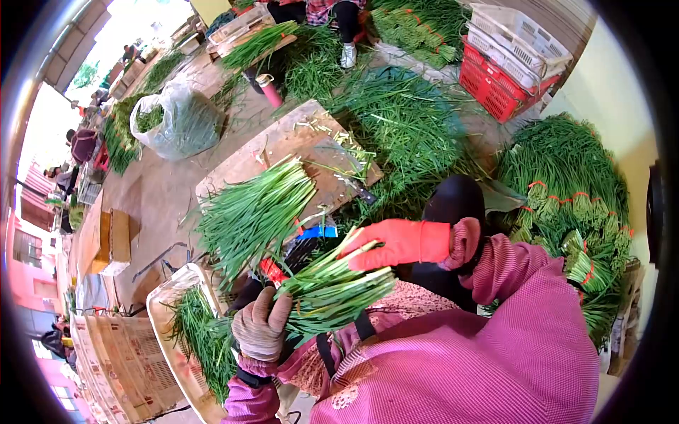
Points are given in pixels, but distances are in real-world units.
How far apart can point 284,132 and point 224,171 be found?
10.99 inches

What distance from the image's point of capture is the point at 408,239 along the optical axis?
277 millimetres

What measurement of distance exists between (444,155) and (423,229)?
2.353ft

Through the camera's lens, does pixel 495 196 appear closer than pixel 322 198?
No

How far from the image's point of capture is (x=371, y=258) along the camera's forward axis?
292 mm

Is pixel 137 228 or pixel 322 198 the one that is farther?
pixel 137 228

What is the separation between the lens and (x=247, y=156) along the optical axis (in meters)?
0.749

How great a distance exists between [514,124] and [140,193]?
294.0cm

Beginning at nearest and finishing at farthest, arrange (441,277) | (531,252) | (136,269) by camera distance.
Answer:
(531,252) < (441,277) < (136,269)

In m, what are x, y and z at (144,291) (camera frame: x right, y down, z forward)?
(-1.448, 0.587, 1.098)

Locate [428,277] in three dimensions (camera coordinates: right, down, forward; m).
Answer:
(0.209, 0.140, 0.433)

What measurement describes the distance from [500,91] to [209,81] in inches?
93.22

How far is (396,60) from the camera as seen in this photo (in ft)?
3.752

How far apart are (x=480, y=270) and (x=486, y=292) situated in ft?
0.127

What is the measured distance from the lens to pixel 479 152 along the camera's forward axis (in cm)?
90.0

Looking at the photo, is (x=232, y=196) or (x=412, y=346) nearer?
(x=412, y=346)

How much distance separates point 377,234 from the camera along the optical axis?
12.24 inches

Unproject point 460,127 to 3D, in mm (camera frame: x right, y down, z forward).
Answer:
(673, -464, 942)

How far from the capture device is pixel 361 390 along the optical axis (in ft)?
0.696

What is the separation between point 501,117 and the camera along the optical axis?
845 millimetres

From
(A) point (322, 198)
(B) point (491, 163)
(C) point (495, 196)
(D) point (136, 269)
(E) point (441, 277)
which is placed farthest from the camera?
(D) point (136, 269)

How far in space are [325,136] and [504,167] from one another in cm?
85.3

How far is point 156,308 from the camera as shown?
2.114 feet
